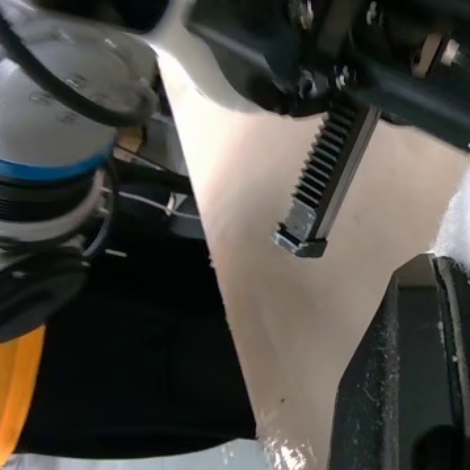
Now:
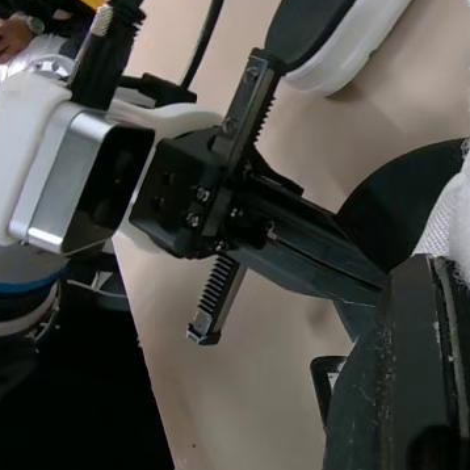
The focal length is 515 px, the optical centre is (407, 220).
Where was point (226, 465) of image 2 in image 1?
[327, 433]
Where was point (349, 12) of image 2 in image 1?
out of view
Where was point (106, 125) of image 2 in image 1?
out of view
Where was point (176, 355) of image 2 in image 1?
[259, 280]
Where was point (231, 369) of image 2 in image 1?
[335, 304]
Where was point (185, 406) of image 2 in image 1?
[271, 347]
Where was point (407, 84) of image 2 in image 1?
out of view
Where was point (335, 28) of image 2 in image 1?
out of view
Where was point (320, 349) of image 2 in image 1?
out of view
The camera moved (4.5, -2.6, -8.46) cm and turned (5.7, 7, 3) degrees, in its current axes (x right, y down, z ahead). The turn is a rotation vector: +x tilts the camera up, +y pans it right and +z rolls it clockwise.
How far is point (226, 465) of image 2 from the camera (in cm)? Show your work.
Same point in image 1: (327, 433)
Lens distortion: small
Corrected for the turn = (327, 433) rotated by (-5.7, -7, -3) degrees = (269, 509)
Shift in y = 509 - 465 = 44 px
Pixels from centre = 509 - 220 = 289 px
Depth = (focal length * move down - pixels from centre * move ahead) / shift = (515 * (-2.6) - 289 * (-8.46)) / 44 = (-1339 - (-2444.94)) / 44 = 1105.94 / 44 = 25.1 cm
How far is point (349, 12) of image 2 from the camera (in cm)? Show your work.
Same point in image 1: out of view, so can't triangulate
Depth by eye ~ 25.3 cm
